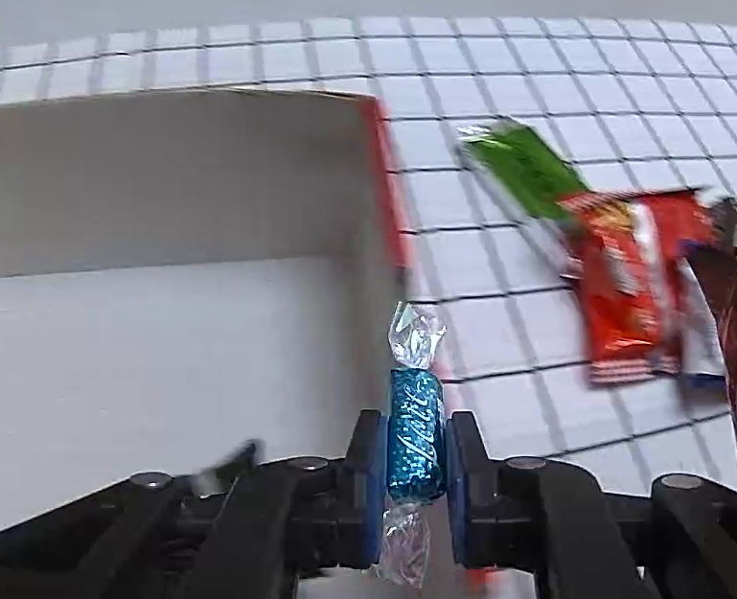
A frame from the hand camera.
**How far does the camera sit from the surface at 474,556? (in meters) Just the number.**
0.099

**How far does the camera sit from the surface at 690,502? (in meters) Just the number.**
0.086

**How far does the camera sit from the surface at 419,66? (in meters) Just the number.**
0.491

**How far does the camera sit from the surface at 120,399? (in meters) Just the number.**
0.323

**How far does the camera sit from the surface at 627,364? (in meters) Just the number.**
0.347

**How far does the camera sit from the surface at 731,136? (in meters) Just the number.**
0.486

